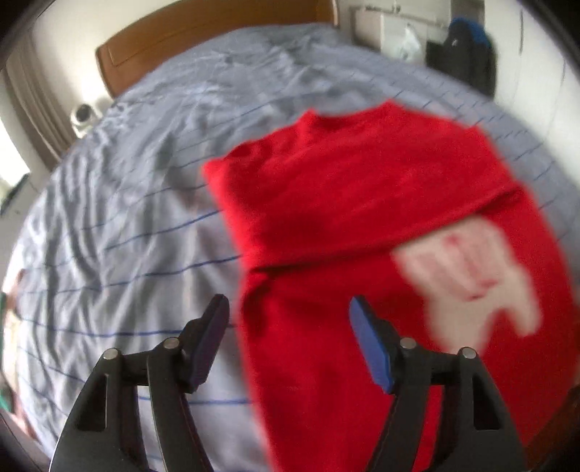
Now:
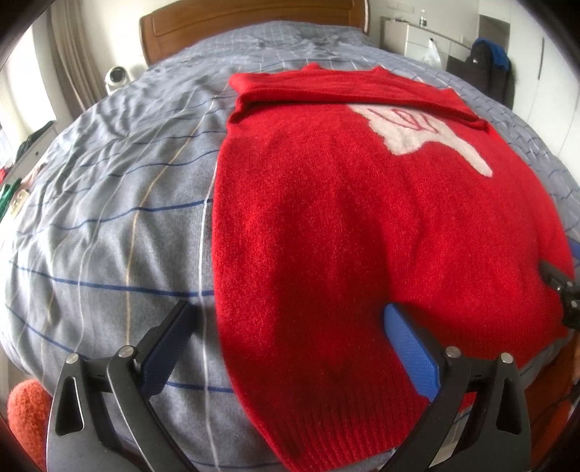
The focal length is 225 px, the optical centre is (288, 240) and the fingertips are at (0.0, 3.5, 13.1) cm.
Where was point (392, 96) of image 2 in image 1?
[440, 205]
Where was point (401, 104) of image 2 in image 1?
[452, 222]
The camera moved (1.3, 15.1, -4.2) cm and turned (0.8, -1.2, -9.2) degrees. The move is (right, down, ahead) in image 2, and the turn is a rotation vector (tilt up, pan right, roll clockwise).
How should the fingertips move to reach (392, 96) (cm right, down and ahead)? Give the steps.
Match in image 1: (440, 205)
Lens distortion: too large to triangulate
Depth ≈ 18.9 cm
Right of the camera ≈ 11.5 cm
Down from the camera ≈ -15.8 cm
From the fingertips = (right, down, depth) - fingertips = (11.5, -15.8, 18.9) - (0.0, 3.5, 13.1) = (11.5, -19.3, 5.8) cm
Between the fingers? no
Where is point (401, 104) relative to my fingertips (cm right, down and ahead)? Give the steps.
Match in image 1: (452, 222)
Lens distortion: too large to triangulate
Depth ≈ 18.3 cm
Right of the camera ≈ 12.0 cm
Down from the camera ≈ -14.4 cm
From the fingertips = (right, down, depth) - fingertips = (12.0, -14.4, 18.3) - (0.0, 3.5, 13.1) = (12.0, -17.9, 5.2) cm
Between the fingers? no
